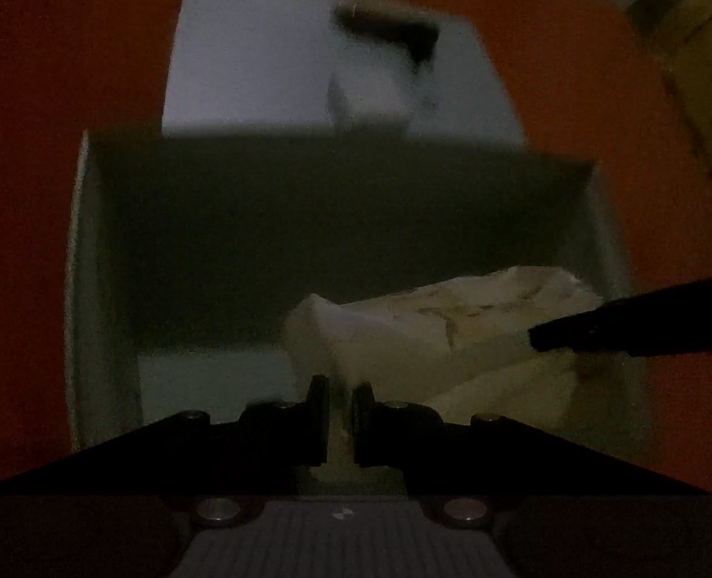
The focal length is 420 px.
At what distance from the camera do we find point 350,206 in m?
0.283

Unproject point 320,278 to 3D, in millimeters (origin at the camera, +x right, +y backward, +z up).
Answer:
(-25, -305, 8)

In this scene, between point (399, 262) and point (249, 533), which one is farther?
point (399, 262)

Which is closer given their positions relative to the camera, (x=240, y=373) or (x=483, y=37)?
(x=240, y=373)

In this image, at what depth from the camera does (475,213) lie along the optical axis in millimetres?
321

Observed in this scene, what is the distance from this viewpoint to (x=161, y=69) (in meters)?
0.335

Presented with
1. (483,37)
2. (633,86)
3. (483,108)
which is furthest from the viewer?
(633,86)

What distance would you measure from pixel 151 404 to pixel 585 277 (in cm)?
32.4

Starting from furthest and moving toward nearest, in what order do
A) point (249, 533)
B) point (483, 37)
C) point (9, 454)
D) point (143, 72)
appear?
point (483, 37)
point (143, 72)
point (9, 454)
point (249, 533)

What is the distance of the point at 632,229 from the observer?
45.5 cm

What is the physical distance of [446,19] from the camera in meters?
0.425

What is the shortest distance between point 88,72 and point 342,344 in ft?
1.246

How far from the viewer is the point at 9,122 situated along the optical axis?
0.273 metres

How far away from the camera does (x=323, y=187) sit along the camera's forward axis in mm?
256

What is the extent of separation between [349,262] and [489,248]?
129 millimetres

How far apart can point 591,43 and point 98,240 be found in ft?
2.687

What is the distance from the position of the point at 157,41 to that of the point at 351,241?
0.973 feet

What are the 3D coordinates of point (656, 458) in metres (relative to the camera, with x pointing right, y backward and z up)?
(0.358, -0.378, -0.200)

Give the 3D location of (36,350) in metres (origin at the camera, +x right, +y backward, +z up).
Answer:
(-0.233, -0.242, -0.045)

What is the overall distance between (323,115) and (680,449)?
56.5 cm

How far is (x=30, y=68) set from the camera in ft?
0.960

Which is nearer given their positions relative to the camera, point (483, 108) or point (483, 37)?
point (483, 108)

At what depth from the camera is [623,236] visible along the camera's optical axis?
445 mm
